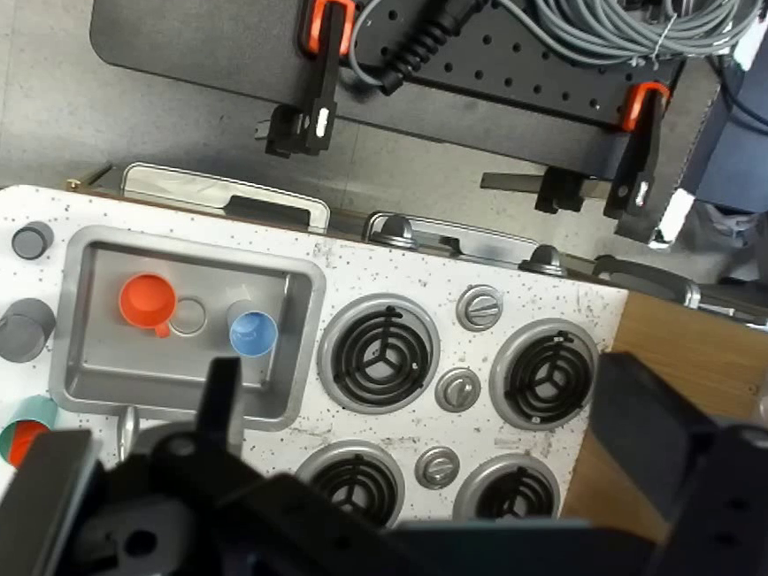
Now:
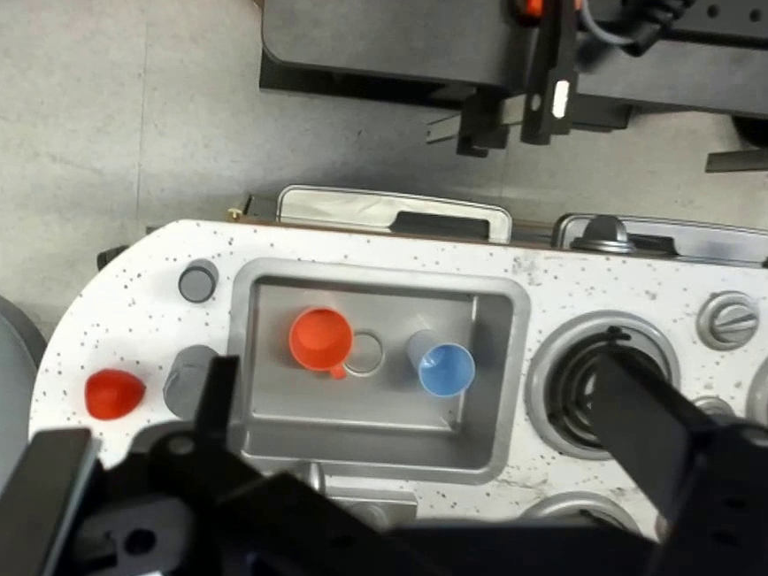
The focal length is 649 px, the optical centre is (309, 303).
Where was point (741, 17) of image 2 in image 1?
[469, 74]
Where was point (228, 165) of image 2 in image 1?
[92, 133]
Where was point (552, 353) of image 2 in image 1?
[340, 325]
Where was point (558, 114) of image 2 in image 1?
[319, 134]
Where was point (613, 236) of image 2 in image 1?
[401, 233]
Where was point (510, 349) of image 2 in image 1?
[307, 320]
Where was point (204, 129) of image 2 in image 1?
[70, 96]
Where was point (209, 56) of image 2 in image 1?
[79, 25]
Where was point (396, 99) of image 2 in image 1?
hidden
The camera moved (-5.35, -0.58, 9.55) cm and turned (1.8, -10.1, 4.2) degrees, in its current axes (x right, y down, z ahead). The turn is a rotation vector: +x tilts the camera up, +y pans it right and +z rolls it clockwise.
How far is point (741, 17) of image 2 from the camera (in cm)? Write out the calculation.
In image 1: (469, 74)
Lens distortion: small
Without the rotation = (469, 74) rotated by (-1.8, 10.1, -4.2) degrees = (577, 68)
Shift in x = 577 - 741 = -164 px
Pixels from centre = 577 - 309 = 268 px
Depth = (focal length · move right - pixels from centre · move ahead) / shift = (649 · (-5.35) - 268 · 9.55) / (-164) = (-3472.15 - 2559.4) / (-164) = -6031.55 / (-164) = 36.8 cm
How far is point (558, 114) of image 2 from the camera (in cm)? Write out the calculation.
In image 1: (319, 134)
Lens distortion: small
Without the rotation = (319, 134) rotated by (-1.8, 10.1, -4.2) degrees = (422, 148)
Shift in x = 422 - 558 = -136 px
Pixels from centre = 422 - 309 = 113 px
Depth = (focal length · move right - pixels from centre · move ahead) / shift = (649 · (-5.35) - 113 · 9.55) / (-136) = (-3472.15 - 1079.15) / (-136) = -4551.3 / (-136) = 33.5 cm
